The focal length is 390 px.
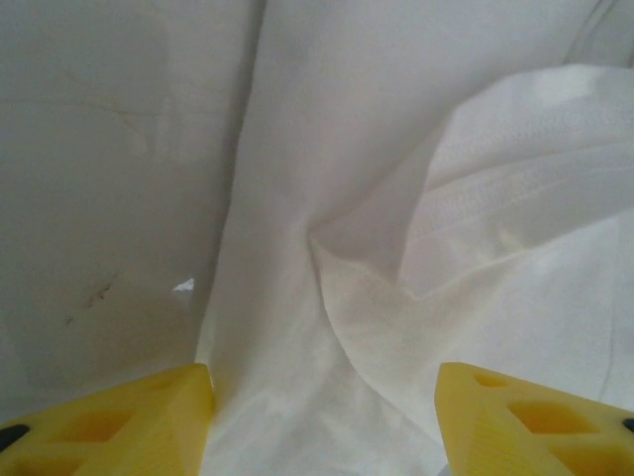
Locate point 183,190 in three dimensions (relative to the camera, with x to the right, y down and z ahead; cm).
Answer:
(-2.9, -1.0, 8.5)

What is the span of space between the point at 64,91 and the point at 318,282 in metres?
0.07

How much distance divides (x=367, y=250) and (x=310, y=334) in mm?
29

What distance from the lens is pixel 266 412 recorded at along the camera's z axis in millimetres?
109

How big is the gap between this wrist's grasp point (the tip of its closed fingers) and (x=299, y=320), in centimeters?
1.9

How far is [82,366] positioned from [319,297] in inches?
2.36

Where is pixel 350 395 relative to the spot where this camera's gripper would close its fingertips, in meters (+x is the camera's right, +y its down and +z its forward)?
(0.009, 0.016, 0.031)

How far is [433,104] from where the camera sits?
0.11 meters

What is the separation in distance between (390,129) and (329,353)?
2.64 inches

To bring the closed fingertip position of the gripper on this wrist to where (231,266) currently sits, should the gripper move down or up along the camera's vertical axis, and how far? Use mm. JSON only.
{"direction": "up", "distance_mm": 28}

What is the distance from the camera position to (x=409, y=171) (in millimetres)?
112

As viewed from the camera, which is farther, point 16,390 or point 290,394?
point 290,394

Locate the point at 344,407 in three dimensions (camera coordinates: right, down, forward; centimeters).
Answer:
(0.9, 5.4, 12.4)

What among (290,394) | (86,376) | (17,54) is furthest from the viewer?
(290,394)

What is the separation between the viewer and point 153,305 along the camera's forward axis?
0.09m

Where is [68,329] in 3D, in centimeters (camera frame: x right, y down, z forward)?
(-5.4, 2.0, 8.4)

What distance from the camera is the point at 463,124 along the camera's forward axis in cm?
11.5

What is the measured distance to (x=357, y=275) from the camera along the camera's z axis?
0.11 m

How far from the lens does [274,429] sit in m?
0.11

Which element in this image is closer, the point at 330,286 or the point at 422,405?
the point at 330,286

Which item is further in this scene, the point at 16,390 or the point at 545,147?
the point at 545,147

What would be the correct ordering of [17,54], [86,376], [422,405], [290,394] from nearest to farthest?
[17,54], [86,376], [290,394], [422,405]

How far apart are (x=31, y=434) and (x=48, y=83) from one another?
59 millimetres

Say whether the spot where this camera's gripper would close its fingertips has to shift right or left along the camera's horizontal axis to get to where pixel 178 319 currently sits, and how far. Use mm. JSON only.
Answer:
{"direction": "left", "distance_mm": 36}

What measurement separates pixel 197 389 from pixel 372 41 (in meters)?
0.09

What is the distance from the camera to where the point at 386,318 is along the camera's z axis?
0.12 metres

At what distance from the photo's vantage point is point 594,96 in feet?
0.44
